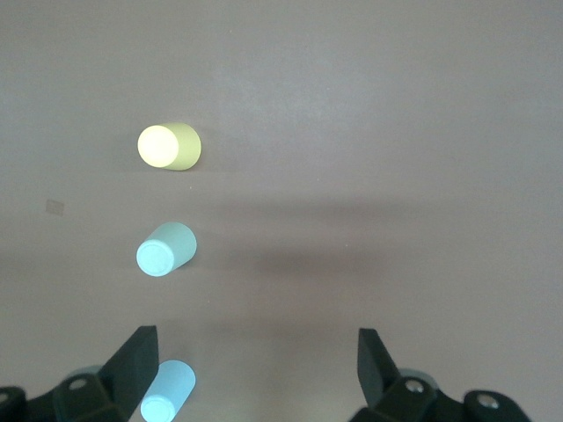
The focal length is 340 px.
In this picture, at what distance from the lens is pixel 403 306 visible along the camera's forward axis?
57.8 cm

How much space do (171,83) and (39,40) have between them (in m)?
0.21

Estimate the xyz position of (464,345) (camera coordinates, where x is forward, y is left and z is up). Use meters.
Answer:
(0.588, -0.314, -0.233)

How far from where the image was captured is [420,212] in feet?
1.79

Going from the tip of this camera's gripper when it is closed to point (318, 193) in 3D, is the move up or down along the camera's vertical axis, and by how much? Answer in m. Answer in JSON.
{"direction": "up", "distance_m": 0.090}

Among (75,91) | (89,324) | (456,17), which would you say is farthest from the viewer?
(89,324)

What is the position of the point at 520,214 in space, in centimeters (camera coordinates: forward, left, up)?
(54.2, -38.0, -0.3)

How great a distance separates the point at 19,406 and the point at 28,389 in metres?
0.72

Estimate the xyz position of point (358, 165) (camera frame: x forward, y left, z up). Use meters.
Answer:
(0.537, -0.118, 0.074)

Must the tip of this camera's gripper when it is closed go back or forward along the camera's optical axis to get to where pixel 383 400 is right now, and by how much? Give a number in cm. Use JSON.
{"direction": "back", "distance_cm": 6.1}

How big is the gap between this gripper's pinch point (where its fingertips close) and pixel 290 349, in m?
0.47

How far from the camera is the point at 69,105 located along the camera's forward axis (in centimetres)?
53.7

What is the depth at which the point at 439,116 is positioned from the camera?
0.52 m

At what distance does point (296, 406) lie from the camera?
0.62 meters

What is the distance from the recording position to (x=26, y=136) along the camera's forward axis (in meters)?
0.55

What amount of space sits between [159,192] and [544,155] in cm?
61.3

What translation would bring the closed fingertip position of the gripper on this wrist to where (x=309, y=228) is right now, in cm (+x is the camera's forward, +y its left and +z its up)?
(39.5, -5.3, 3.4)

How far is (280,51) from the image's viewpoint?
1.674 feet

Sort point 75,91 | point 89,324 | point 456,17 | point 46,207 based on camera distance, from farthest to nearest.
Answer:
point 89,324, point 46,207, point 75,91, point 456,17

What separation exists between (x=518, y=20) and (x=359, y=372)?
22.77 inches

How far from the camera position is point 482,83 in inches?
20.00

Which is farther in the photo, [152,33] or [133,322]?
[133,322]

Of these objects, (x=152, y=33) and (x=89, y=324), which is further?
(x=89, y=324)

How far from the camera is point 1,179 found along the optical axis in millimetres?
563

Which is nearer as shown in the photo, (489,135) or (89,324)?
(489,135)

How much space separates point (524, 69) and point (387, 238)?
1.063ft

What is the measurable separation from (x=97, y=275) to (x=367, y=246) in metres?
0.47
